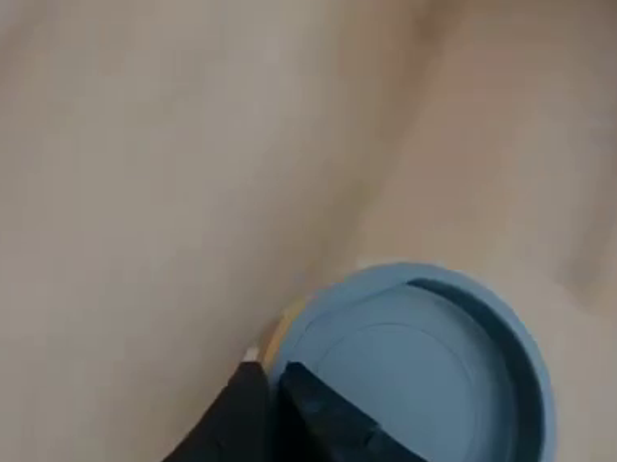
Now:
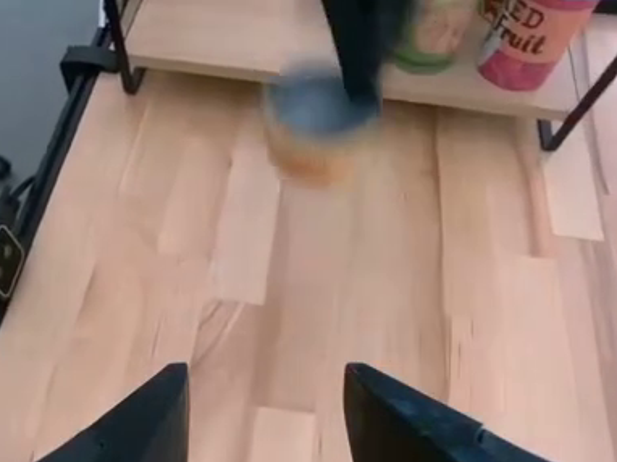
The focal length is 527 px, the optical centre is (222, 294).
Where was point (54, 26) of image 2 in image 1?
out of view
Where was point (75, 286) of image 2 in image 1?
out of view
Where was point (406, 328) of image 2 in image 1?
[169, 373]
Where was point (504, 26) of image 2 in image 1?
out of view
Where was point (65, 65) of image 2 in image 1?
out of view
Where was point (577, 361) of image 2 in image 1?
out of view
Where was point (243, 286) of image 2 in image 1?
out of view
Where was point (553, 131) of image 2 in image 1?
out of view
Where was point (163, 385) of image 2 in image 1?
on the gripper
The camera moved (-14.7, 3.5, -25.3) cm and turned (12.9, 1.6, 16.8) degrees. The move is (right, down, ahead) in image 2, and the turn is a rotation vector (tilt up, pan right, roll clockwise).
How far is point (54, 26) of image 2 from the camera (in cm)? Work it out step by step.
Match in image 1: out of view, so can't triangulate
Depth by eye ≈ 181.2 cm
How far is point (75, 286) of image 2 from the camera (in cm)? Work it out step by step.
Match in image 1: out of view, so can't triangulate
Depth by eye ≈ 41.5 cm
